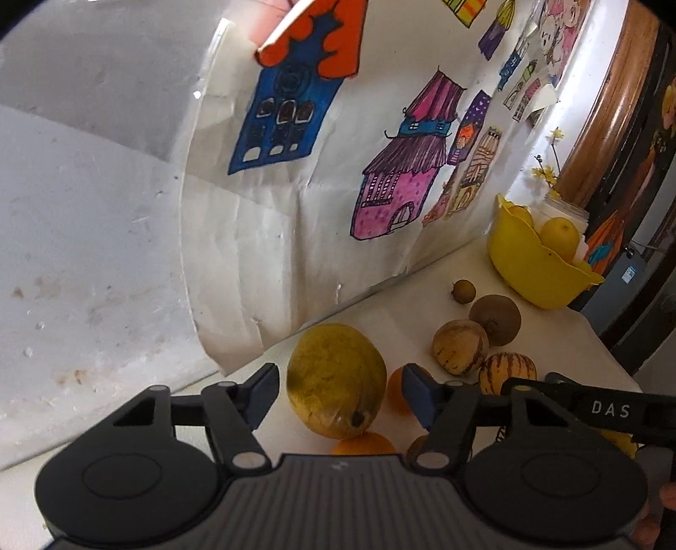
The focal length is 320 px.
Depth estimate for pixel (251,105), please. Report lengths in centimeters. Format: JSON
=> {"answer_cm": 8.5}
Is pixel (287,103) nearer to the point the photo was taken from than the large yellow-green fruit at (336,379)? Format: JSON
=> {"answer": true}
The small brown fruit at (464,291) is how far from the camera (centimeters)? Format: JSON
=> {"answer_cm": 33.3}
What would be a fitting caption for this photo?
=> A gripper reaches toward assorted fruit beneath a wall of colourful house drawings.
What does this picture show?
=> A black gripper is held in front of a large yellow-green fruit on a pale surface, with smaller fruits, a yellow bowl and colourful drawings of buildings nearby.
What's the length of the vector from the small brown fruit at (464,291) to pixel (275,271) (centimeters)? Format: JSON
=> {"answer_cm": 26.0}
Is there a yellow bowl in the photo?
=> Yes, there is a yellow bowl on the right side of the photo.
